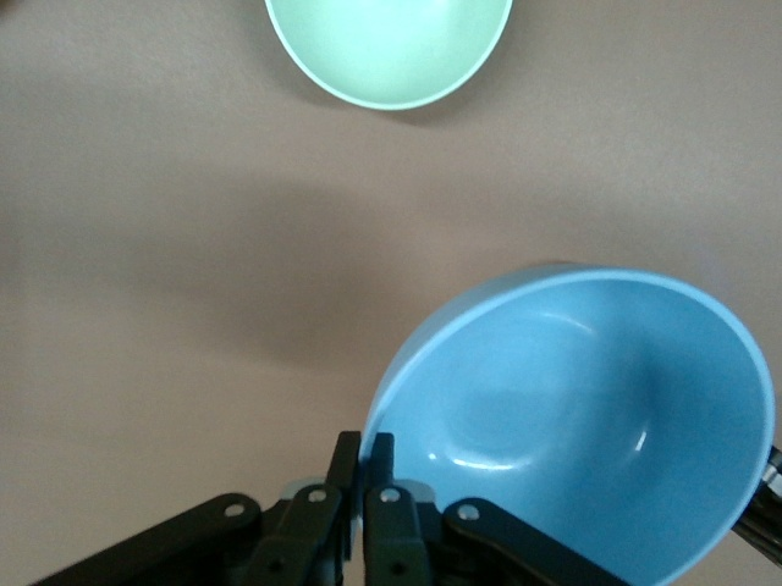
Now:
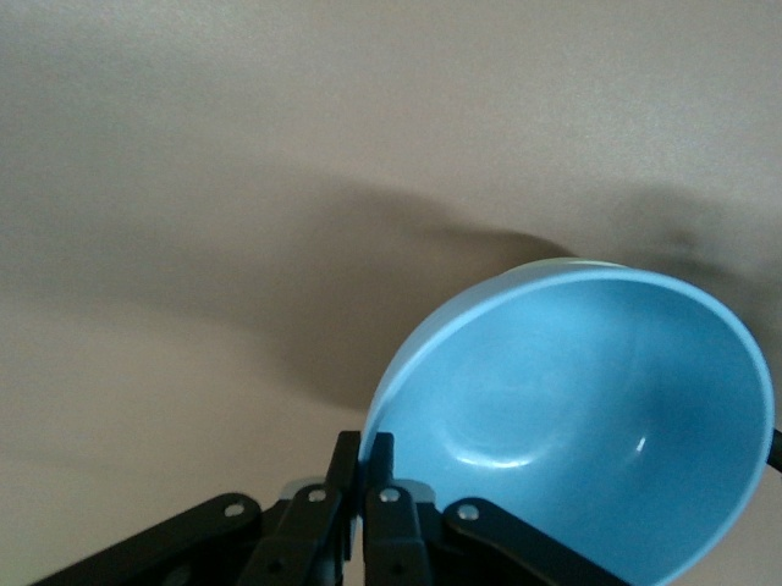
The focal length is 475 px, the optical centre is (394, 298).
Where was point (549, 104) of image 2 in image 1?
[606, 198]
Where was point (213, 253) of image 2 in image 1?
[373, 314]
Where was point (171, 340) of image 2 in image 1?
[339, 378]
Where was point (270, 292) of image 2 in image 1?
hidden
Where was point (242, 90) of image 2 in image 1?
[398, 205]
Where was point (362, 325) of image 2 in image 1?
hidden
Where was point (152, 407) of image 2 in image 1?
[321, 429]
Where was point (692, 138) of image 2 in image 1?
[705, 212]
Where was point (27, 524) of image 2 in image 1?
hidden
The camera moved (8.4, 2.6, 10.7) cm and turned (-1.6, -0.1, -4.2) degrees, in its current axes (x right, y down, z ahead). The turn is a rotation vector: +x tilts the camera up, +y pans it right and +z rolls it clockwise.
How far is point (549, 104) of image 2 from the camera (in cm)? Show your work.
Same point in image 1: (606, 198)
Lens distortion: small
Without the rotation = (606, 198) rotated by (1.6, 0.1, 4.2) degrees = (616, 200)
Parallax in y = 200 − 104 = 96 px
Pixels from centre = 200 − 298 = -98 px
Depth = (focal length × move down − pixels from centre × move ahead) / parallax = (475 × 2.6 − (-98) × 10.7) / 96 = (1235 − (-1048.6)) / 96 = 2283.6 / 96 = 23.8 cm
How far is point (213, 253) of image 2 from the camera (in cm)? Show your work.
Same point in image 1: (373, 314)
Lens distortion: small
Without the rotation = (373, 314) rotated by (1.6, 0.1, 4.2) degrees = (373, 299)
Parallax in x = 373 − 213 = 160 px
Pixels from centre = 373 − 394 = -21 px
Depth = (focal length × move right − pixels from centre × move ahead) / parallax = (475 × 8.4 − (-21) × 10.7) / 160 = (3990 − (-224.7)) / 160 = 4214.7 / 160 = 26.3 cm
